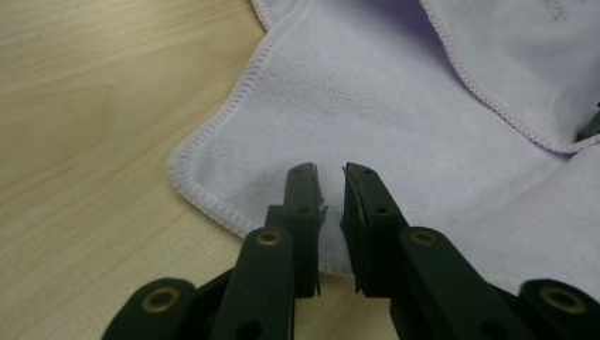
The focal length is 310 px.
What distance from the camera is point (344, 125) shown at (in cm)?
12.7

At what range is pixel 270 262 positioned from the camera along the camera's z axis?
6.2 centimetres

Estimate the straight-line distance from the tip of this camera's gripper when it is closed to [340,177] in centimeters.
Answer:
0.8

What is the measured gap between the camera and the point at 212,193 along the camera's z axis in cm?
9.4

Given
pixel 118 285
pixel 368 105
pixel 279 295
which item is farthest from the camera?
pixel 368 105

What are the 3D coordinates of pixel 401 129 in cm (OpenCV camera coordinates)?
(4.5, -1.8, 13.7)

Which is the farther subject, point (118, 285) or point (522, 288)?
point (118, 285)

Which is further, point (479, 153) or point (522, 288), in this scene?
point (479, 153)

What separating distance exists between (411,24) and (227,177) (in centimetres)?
14.9

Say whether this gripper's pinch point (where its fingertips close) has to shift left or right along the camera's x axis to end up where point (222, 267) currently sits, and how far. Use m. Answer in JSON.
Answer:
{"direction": "left", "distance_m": 0.035}

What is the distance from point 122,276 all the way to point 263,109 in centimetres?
7.4

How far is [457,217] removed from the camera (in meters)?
0.117

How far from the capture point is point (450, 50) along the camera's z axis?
0.163m

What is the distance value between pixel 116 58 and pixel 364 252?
0.426 feet

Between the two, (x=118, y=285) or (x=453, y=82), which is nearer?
(x=118, y=285)

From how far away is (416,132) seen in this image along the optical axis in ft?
0.457

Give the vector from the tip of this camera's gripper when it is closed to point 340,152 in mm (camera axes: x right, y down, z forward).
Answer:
(6, -14, 4)

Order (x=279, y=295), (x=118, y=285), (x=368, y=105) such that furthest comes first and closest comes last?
(x=368, y=105)
(x=118, y=285)
(x=279, y=295)

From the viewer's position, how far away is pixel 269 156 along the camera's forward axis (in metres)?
0.106

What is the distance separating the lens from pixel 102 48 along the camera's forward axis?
13.3 cm

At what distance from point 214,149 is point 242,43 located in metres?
0.077

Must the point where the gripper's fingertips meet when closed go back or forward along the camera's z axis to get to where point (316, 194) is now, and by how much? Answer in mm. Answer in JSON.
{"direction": "back", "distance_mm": 29}

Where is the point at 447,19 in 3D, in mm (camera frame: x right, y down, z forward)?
(79, -81, 163)

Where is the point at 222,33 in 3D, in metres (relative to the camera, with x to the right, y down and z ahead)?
(-0.039, -0.068, 0.153)

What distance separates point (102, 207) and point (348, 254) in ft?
0.270

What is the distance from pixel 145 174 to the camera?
4.36 inches
